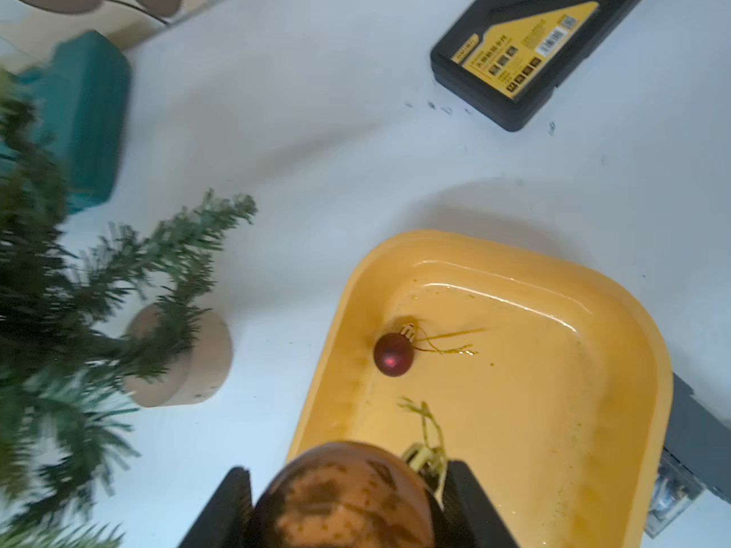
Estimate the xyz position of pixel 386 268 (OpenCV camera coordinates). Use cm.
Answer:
(1.3, -0.3, 25.0)

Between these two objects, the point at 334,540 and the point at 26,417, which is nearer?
the point at 334,540

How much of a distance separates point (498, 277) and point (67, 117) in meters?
0.47

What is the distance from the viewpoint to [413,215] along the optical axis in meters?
0.30

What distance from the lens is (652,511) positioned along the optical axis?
0.730 ft

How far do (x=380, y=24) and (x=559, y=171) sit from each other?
20.6 cm

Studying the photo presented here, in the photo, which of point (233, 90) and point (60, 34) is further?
point (60, 34)

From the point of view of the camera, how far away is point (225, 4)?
42.8 cm

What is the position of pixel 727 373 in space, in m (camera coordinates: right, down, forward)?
(0.201, 0.052, 0.228)

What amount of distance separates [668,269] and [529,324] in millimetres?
84

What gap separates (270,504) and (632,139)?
302mm

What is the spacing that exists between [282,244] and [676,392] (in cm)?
27.9

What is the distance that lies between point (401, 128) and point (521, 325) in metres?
0.17

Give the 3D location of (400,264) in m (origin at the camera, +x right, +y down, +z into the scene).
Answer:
(0.022, -0.006, 0.253)

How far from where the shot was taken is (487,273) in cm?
24.9

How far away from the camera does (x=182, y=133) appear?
1.333 feet

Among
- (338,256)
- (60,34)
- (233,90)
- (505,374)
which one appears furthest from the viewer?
(60,34)

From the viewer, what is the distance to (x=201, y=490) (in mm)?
305

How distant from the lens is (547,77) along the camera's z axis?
266mm

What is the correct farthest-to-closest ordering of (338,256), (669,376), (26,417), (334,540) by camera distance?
(338,256), (669,376), (26,417), (334,540)

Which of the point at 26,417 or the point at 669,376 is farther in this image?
the point at 669,376

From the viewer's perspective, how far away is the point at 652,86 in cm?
27.1

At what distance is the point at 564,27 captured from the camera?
26.6 cm
